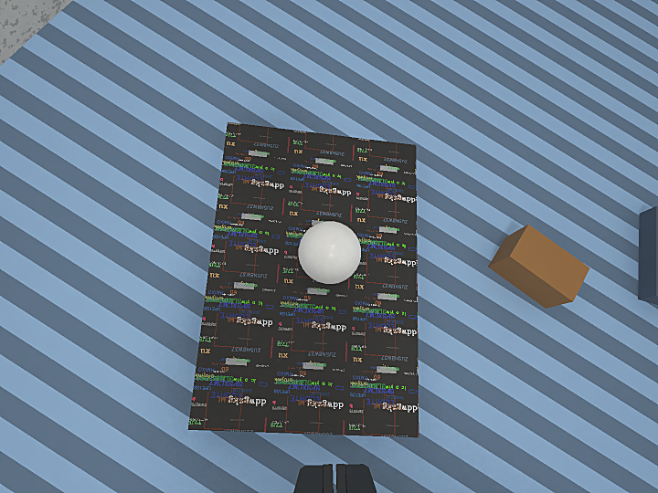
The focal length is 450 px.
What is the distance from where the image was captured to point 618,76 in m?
0.445

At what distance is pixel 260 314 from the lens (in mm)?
312

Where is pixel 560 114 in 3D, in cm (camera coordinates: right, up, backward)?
(21.6, 12.3, -42.1)

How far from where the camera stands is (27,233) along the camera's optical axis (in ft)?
1.047

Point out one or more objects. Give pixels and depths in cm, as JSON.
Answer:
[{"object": "block", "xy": [539, 267], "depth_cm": 33.5}, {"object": "book", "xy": [298, 323], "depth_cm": 31.4}, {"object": "ball", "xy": [329, 252], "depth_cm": 28.8}]

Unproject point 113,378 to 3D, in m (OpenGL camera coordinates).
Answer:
(-0.143, -0.088, -0.301)

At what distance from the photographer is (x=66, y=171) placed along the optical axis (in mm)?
336

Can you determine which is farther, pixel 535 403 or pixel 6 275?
pixel 535 403

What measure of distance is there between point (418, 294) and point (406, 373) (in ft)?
0.211

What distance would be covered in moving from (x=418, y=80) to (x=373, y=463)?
317 millimetres

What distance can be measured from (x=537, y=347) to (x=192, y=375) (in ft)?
0.853

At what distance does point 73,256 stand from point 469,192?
310mm

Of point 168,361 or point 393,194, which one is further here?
point 393,194

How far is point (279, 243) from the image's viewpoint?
1.076 ft

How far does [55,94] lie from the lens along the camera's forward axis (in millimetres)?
351

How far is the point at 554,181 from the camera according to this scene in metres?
0.399

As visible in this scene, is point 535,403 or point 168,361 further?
point 535,403

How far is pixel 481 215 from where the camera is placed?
1.242 ft
